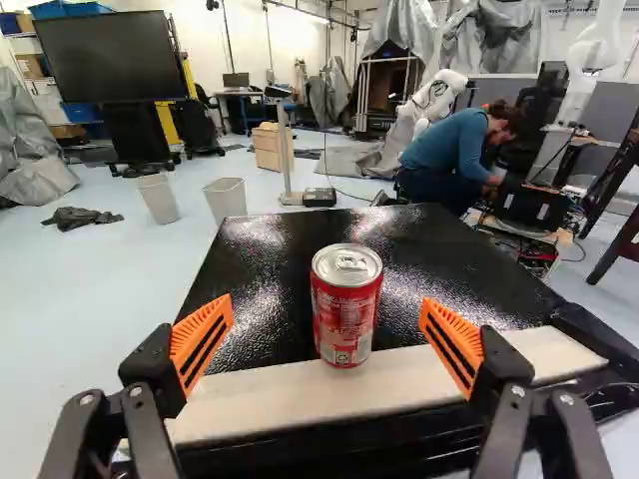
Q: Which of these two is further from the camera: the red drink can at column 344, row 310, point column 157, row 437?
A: the red drink can at column 344, row 310
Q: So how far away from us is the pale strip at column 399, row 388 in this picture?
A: 8.2 in
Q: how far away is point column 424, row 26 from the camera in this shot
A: 160.2 in
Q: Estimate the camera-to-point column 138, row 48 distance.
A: 104.8 in
